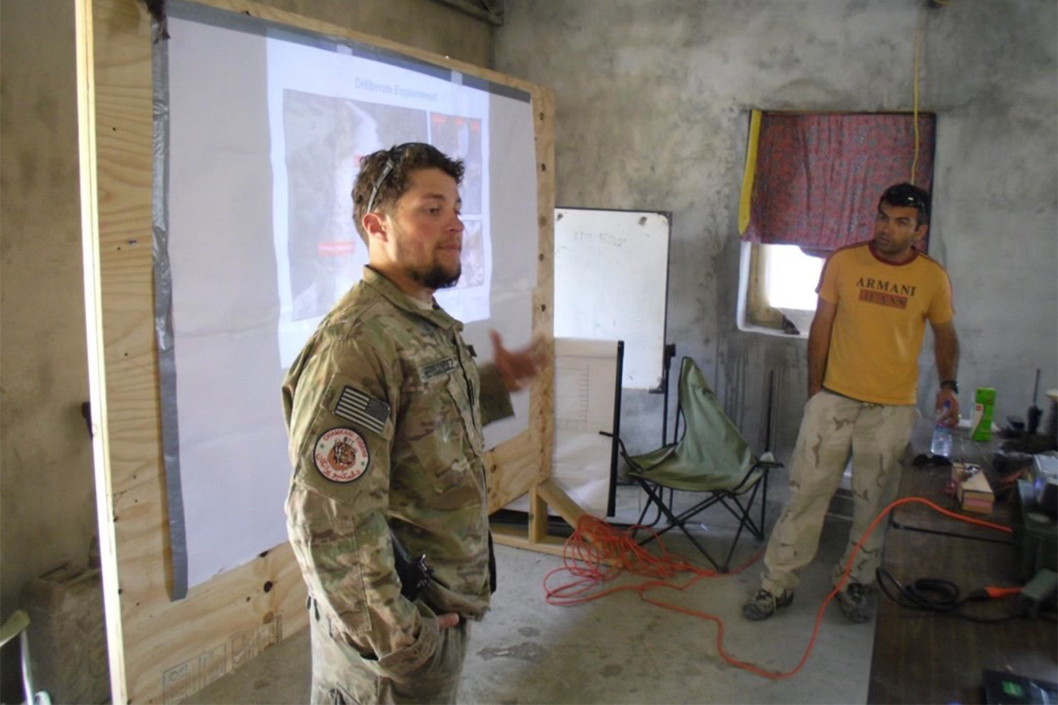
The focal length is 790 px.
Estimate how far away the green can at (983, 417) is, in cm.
279.0
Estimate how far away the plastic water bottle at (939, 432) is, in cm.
274.2
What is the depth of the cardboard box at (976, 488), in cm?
195.3
